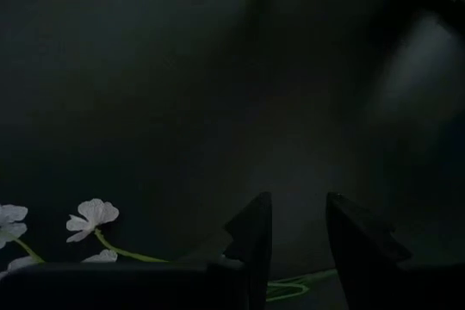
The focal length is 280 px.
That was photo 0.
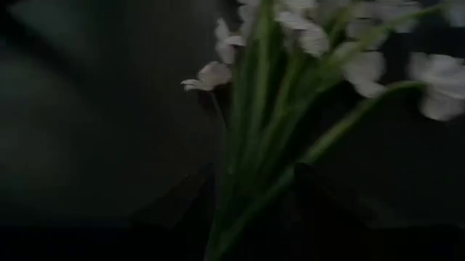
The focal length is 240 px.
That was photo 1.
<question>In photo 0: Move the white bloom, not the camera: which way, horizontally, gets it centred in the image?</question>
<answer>right</answer>
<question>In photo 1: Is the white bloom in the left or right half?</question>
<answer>right</answer>
